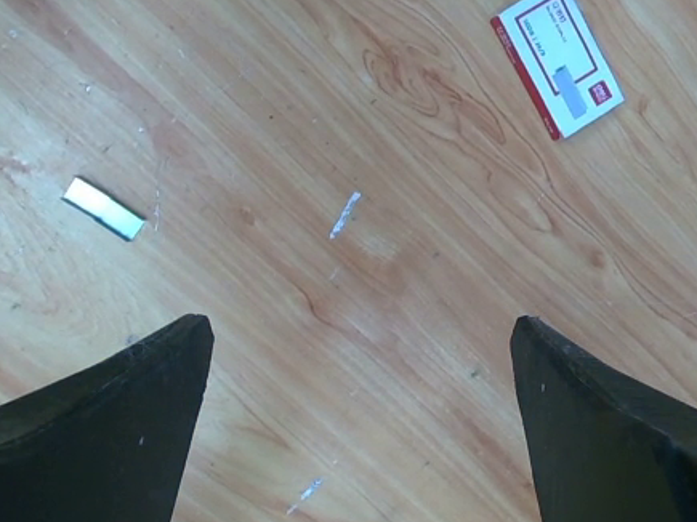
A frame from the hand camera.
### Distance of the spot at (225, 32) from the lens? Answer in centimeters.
29.7cm

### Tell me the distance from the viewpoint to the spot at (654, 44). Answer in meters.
0.312m

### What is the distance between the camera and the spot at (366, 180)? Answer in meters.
0.310m

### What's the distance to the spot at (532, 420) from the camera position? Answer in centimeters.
13.1cm

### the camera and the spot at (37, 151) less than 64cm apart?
yes

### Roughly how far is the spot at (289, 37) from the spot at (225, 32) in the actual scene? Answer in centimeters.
3.0cm

